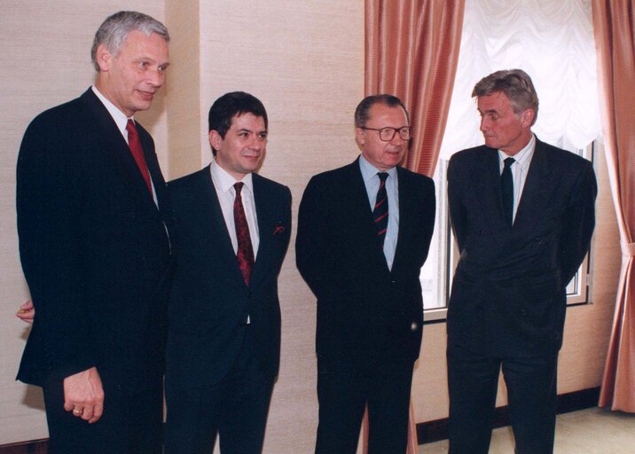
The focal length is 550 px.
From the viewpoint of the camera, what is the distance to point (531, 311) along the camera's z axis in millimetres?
2287

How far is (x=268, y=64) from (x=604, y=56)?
2372mm

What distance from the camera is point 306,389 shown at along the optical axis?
8.82ft

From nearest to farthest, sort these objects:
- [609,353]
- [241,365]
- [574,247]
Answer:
[241,365], [574,247], [609,353]

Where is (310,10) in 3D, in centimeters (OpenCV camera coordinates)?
(-3, -102, 258)

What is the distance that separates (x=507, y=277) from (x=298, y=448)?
4.26 ft

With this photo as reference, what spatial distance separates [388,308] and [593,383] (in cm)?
242

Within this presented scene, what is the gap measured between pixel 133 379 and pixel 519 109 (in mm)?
1819

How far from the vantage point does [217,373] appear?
195 centimetres

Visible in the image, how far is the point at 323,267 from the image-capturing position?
226 centimetres

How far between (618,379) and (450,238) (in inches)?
58.2

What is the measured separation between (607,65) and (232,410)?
10.5ft

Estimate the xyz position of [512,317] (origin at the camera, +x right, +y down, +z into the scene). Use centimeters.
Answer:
(81, 38, 228)

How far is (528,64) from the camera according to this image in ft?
11.3

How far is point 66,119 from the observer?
4.75ft

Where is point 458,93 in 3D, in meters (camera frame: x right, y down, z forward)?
(0.83, -0.79, 3.25)

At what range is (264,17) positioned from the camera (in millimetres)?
2480

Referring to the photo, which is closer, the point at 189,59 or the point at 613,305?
the point at 189,59

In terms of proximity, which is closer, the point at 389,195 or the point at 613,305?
the point at 389,195

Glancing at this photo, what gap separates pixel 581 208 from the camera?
2.32m

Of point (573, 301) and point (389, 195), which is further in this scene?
point (573, 301)

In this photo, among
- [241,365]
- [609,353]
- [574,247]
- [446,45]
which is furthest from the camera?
[609,353]

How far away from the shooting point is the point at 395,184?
7.68 feet
